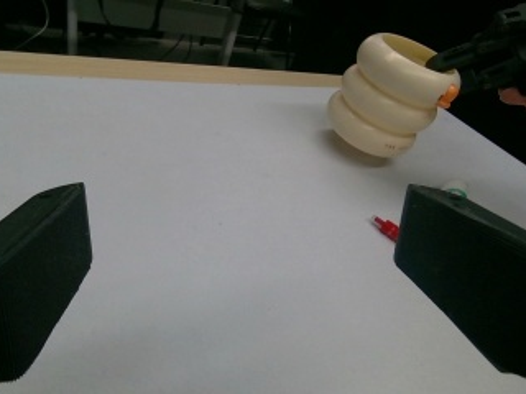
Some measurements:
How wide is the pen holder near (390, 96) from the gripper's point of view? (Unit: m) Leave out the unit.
0.105
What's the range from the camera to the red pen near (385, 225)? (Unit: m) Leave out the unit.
0.318
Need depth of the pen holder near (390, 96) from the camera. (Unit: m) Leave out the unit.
0.366
